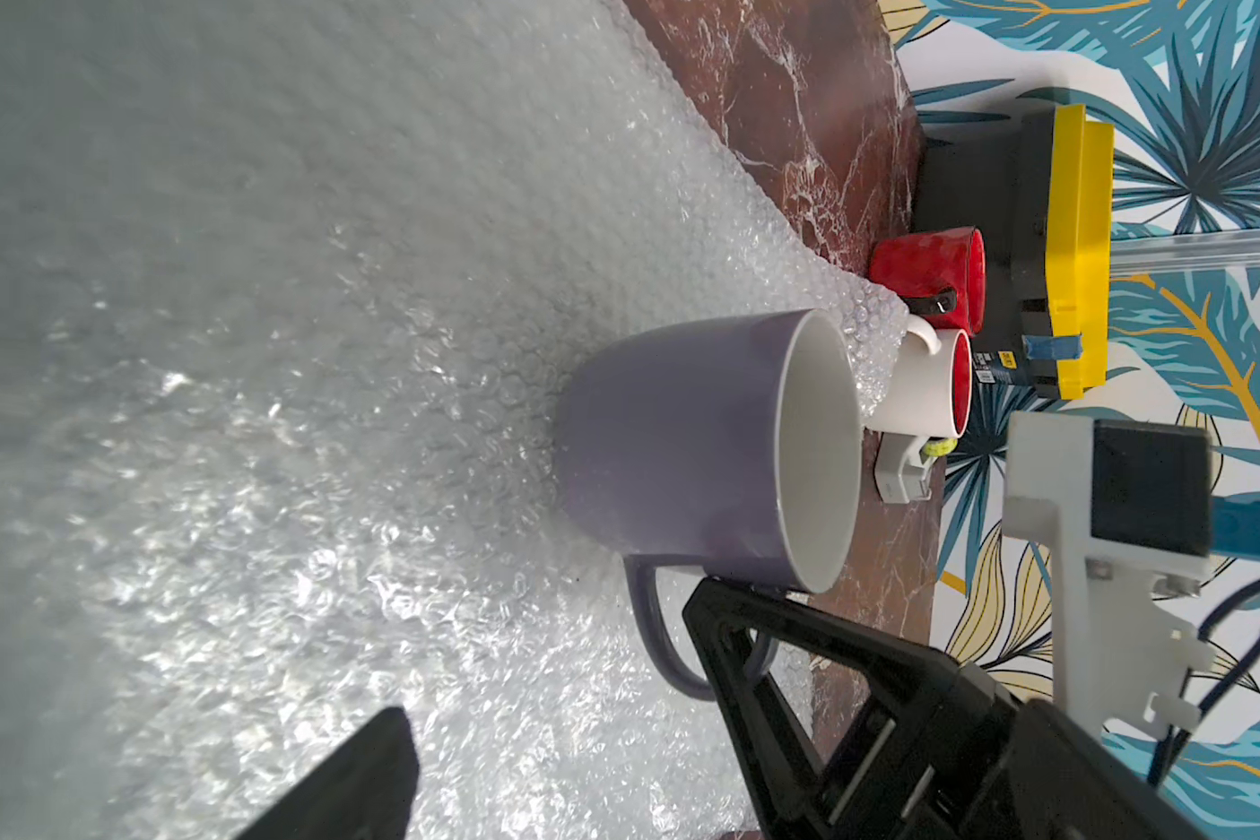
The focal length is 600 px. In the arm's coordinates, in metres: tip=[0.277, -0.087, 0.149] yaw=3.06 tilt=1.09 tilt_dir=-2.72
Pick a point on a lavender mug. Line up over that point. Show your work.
Lavender mug: pixel (706, 422)
Spot straight below the gripper: (323, 588)
Gap right in the image ≈ 0.070 m
Gap up in the image ≈ 0.038 m
Image right, in the arm's axes = (cos(yaw), sin(yaw)) = (cos(3.06), sin(3.06)) = (-0.997, 0.082)
Image up, in the arm's axes = (-sin(yaw), cos(yaw)) = (-0.082, -0.997)
Move = gap right · image right + gap up · image up = 0.070 · (-0.997, 0.082) + 0.038 · (-0.082, -0.997) = (-0.073, -0.032) m
New position = tip + move = (0.277, -0.087) + (-0.073, -0.032) = (0.204, -0.119) m
Length of the move = √((-0.073)² + (-0.032)²) = 0.080 m
Lined up before the move (within 0.02 m)? 0.080 ≥ 0.02, so no
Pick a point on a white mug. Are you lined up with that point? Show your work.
White mug: pixel (926, 403)
Spot straight below the gripper: (323, 588)
Gap right in the image ≈ 0.423 m
Gap up in the image ≈ 0.026 m
Image right, in the arm's axes = (cos(yaw), sin(yaw)) = (cos(3.06), sin(3.06)) = (-0.997, 0.082)
Image up, in the arm's axes = (-sin(yaw), cos(yaw)) = (-0.082, -0.997)
Move = gap right · image right + gap up · image up = 0.423 · (-0.997, 0.082) + 0.026 · (-0.082, -0.997) = (-0.424, 0.009) m
New position = tip + move = (0.277, -0.087) + (-0.424, 0.009) = (-0.147, -0.078) m
Length of the move = √((-0.424)² + 0.009²) = 0.424 m
Lined up (within 0.02 m)? 0.424 ≥ 0.02, so no
